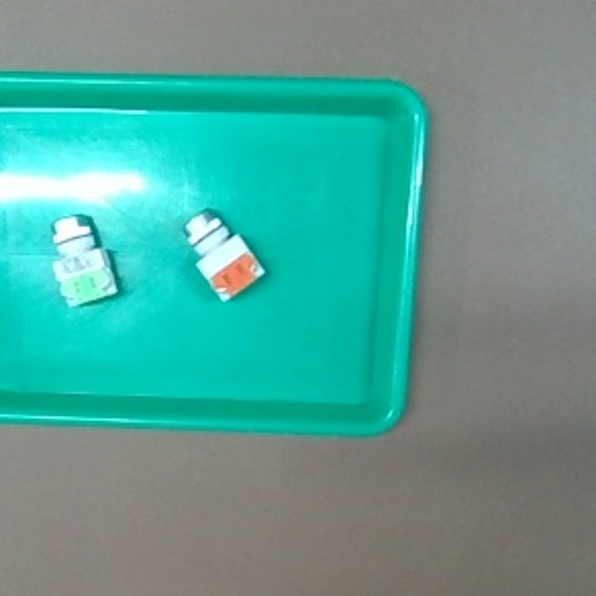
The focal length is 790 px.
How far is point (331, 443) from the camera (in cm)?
62.6
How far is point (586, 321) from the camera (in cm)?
59.9
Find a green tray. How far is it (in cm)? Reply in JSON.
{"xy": [307, 162], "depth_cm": 57.9}
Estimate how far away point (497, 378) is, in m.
0.611
